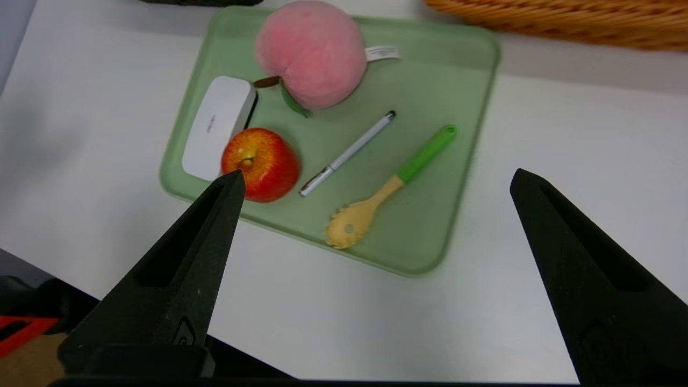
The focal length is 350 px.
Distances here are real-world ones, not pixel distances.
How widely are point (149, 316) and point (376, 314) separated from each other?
1.036 ft

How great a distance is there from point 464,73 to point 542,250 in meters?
0.32

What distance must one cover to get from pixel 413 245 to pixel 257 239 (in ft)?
0.60

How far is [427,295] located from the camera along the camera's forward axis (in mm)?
346

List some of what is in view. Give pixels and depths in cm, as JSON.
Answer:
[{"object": "apple", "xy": [260, 163], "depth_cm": 34.9}]

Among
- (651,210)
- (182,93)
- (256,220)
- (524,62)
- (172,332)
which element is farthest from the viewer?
(182,93)

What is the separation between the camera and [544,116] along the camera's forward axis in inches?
13.41

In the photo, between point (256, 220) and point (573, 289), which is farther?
point (256, 220)

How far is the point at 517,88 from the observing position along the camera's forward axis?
35.3 cm

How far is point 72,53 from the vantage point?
0.58 meters

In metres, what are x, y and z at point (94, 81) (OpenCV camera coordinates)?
(-0.402, -0.181, 0.550)

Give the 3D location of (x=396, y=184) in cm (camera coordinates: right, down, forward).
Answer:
(5.1, -1.1, 36.0)

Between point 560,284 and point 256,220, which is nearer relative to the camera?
point 560,284

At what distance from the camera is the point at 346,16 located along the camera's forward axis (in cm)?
36.2

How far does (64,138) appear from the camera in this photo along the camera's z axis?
1.801 ft

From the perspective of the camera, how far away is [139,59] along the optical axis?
20.75 inches

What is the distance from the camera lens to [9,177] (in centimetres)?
57.3

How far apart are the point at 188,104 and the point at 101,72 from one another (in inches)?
7.76
